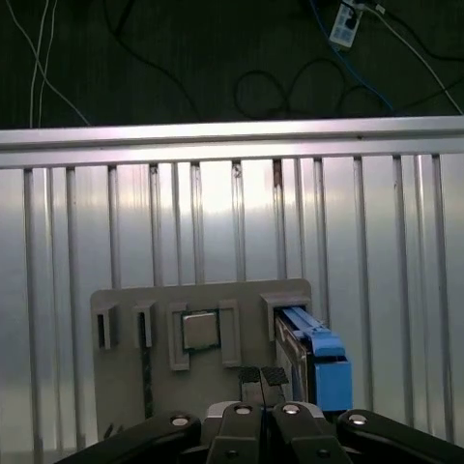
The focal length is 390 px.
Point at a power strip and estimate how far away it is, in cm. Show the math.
Pixel: (344, 31)
Endpoints: (335, 23), (357, 30)
Size in the image = sqrt((357 - 335)^2 + (30 - 23)^2) = 23 px
Real size ≈ 7.4 cm
Distance from the camera = focal length * real size / size in the image = 390 * 7.4 / 23 = 125.5 cm
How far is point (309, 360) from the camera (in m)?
0.214
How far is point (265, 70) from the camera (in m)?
1.215
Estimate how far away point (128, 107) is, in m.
1.196
